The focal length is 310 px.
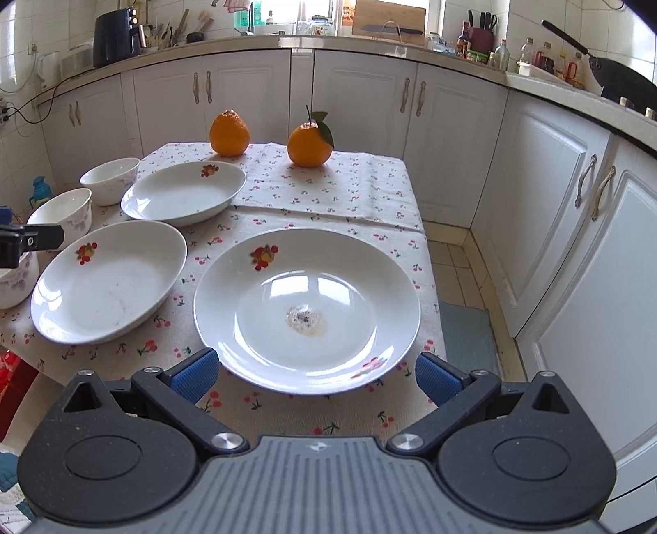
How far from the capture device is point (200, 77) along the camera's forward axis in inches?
38.94

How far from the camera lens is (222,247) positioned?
0.334 metres

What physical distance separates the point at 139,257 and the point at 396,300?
276 mm

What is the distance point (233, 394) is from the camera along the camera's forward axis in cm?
20.4

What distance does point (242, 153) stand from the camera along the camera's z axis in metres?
0.566

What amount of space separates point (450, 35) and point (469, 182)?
82.1 centimetres

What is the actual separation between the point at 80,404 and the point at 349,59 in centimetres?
121.1

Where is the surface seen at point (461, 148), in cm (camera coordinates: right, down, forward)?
(57.8, -53.8, 105.6)

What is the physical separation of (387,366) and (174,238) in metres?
0.244

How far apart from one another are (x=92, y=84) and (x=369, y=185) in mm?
1558

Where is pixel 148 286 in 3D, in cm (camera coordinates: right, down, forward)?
(-16.9, 0.5, 27.1)

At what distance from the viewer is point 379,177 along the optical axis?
0.523 meters

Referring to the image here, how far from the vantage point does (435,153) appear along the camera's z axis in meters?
1.095

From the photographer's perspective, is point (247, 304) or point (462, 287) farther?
point (462, 287)

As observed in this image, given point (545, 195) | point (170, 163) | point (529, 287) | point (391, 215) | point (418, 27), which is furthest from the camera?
point (418, 27)

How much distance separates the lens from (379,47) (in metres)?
0.823

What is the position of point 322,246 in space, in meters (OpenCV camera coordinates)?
(0.003, -0.036, 0.307)

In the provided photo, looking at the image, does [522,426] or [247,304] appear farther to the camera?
[247,304]

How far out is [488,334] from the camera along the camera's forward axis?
0.960 metres

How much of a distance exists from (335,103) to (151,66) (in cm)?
84.1

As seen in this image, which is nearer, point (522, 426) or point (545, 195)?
point (522, 426)

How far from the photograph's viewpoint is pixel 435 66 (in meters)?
0.856

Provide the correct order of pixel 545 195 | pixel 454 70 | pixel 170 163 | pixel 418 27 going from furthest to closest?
pixel 418 27 > pixel 454 70 > pixel 545 195 > pixel 170 163
